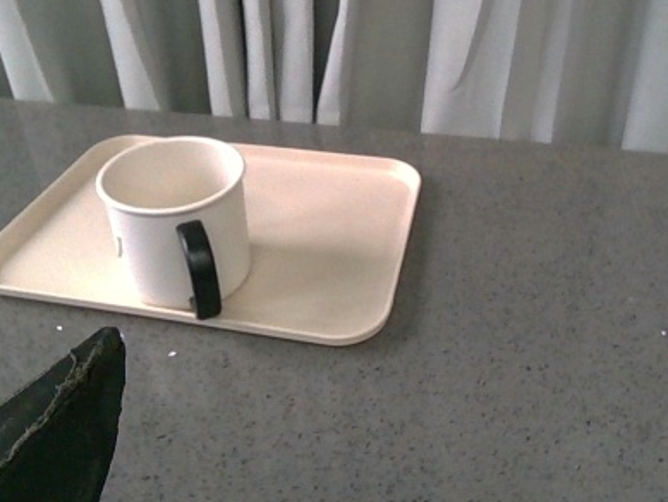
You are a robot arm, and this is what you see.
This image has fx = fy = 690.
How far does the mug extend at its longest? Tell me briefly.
Around 4.7 inches long.
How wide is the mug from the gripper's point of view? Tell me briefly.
That'd be about 3.3 inches.
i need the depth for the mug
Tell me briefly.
That's 19.4 inches.
